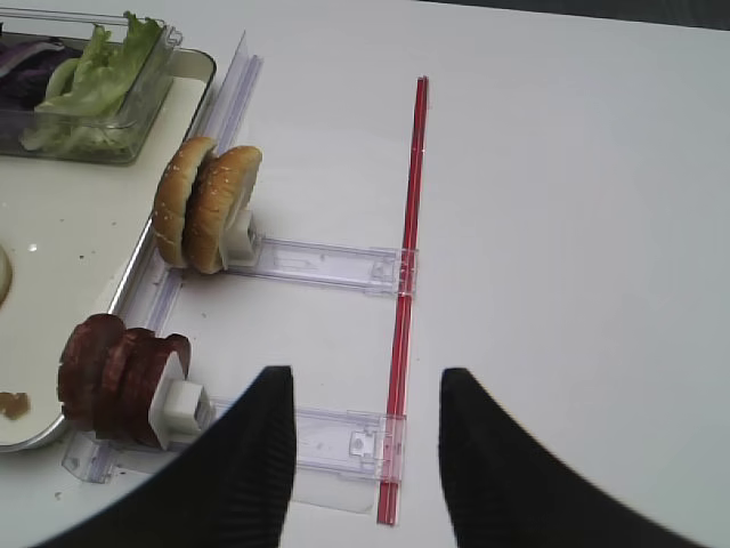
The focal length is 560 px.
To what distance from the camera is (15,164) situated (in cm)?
44.1

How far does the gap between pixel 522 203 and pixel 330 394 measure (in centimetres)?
21.5

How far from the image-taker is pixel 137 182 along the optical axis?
437mm

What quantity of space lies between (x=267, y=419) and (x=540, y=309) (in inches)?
12.59

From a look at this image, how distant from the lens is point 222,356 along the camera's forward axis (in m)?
0.357

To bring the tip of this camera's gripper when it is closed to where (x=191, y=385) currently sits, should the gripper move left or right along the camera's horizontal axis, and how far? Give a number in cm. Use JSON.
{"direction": "left", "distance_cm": 9.5}

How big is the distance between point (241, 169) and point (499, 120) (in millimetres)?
253

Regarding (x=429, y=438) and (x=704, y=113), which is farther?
(x=704, y=113)

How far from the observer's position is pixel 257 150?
0.364m

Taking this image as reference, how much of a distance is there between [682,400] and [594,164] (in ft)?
0.669

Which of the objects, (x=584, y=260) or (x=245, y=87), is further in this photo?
(x=245, y=87)

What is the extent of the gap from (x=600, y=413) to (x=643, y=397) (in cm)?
3.2

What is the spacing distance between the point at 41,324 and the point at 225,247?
12.7cm

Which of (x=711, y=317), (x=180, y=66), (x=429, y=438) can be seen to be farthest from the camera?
(x=180, y=66)

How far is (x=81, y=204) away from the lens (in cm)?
42.1

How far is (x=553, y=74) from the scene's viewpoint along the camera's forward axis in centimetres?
53.4

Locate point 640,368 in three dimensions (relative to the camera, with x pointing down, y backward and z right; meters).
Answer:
(0.072, -0.364, 0.177)

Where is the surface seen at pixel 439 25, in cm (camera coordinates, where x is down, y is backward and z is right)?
(-23.6, -57.2, 7.3)

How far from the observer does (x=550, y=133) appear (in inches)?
19.24

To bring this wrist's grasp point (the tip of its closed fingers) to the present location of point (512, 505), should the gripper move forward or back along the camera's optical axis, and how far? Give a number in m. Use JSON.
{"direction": "back", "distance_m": 0.053}

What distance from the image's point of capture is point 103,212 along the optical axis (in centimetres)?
41.8

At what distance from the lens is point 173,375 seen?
29.8cm

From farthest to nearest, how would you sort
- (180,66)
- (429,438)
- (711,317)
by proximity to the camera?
(180,66)
(711,317)
(429,438)

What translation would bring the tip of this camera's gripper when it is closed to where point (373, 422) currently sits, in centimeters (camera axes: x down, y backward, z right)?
(7.5, -21.2, 0.4)

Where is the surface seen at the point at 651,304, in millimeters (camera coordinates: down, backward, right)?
(33, -392, 198)

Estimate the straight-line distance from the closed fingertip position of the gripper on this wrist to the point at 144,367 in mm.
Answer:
199

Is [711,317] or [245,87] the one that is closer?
[711,317]
